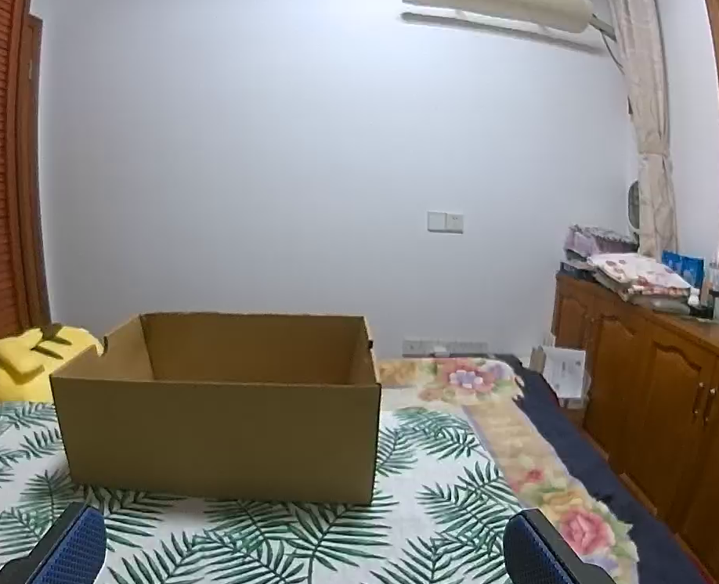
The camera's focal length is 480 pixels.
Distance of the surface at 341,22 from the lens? It's roughly 6.6 ft from the lens.
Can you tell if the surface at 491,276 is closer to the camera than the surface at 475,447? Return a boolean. false
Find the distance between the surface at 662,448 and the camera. Roughly 4.4 ft from the viewpoint.
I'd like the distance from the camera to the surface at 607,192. 7.4 ft or so.
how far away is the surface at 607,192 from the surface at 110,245 Roughly 8.2 ft in a straight line.
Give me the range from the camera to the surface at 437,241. Estimated at 7.4 ft.
